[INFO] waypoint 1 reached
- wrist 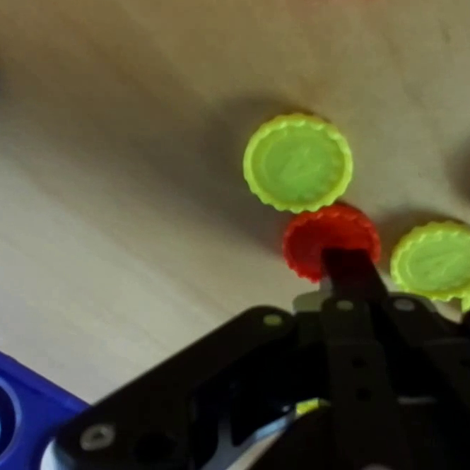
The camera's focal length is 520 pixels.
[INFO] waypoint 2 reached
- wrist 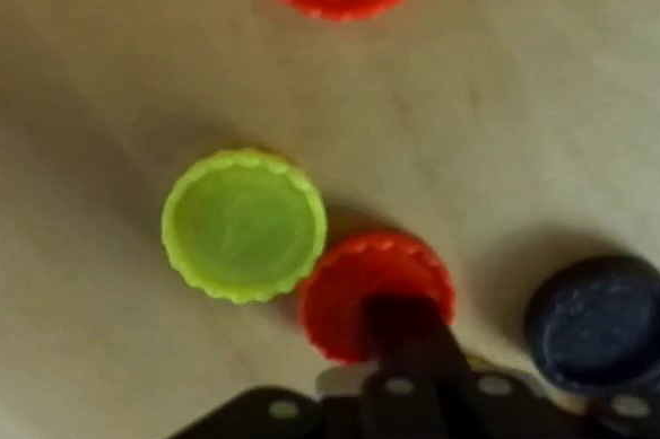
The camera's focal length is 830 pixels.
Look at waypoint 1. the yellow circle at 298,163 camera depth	6 inches.
